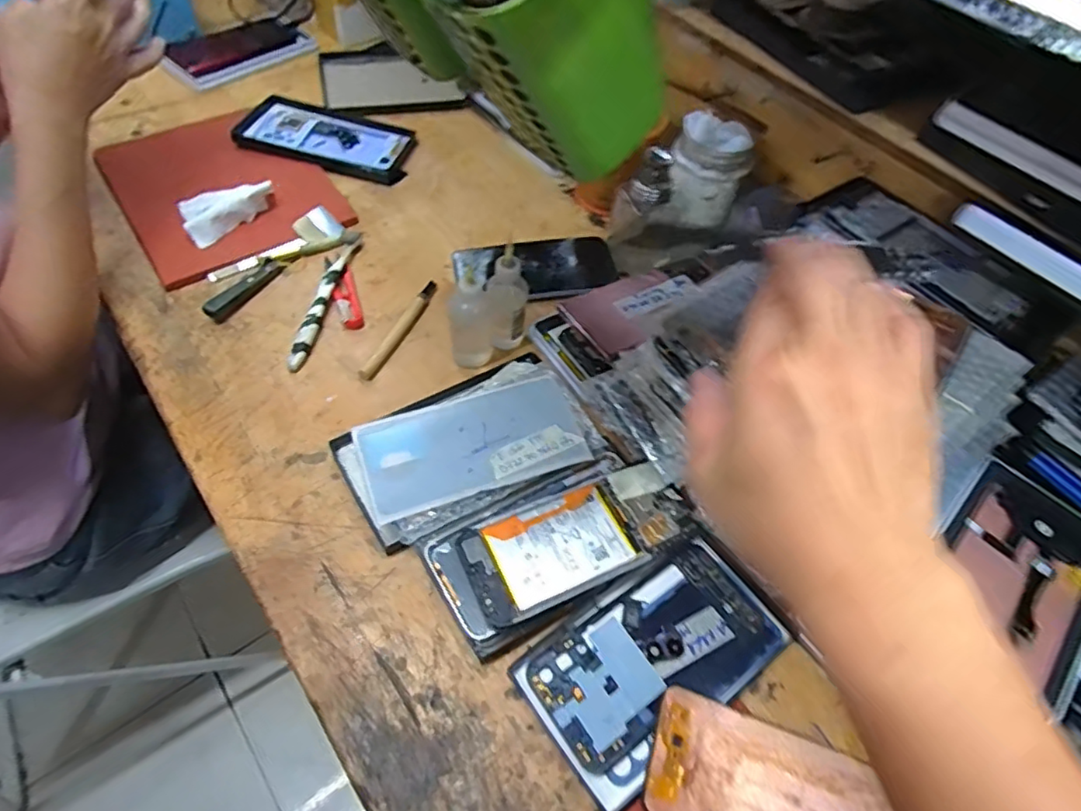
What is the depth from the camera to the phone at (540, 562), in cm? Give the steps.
Edges: (442, 598), (669, 485)
Real size parallel to the image plane ≈ 17.9 cm
Size in pixels = √((669 − 442)² + (598 − 485)²) = 254 px
Focal length ≈ 610 px
Depth = focal length × real size / size in pixels = 610 × 17.9 / 254 = 43.0 cm
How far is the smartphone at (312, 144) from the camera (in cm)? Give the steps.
Edges: (241, 119), (406, 160)
Real size parallel to the image plane ≈ 20.2 cm
Size in pixels = √((406 − 241)² + (160 − 119)²) = 170 px
Depth = focal length × real size / size in pixels = 610 × 20.2 / 170 = 72.5 cm
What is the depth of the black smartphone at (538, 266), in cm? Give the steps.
Edges: (454, 277), (615, 262)
Real size parallel to the image plane ≈ 15.9 cm
Size in pixels = √((615 − 454)² + (277 − 262)²) = 162 px
Depth = focal length × real size / size in pixels = 610 × 15.9 / 162 = 59.9 cm
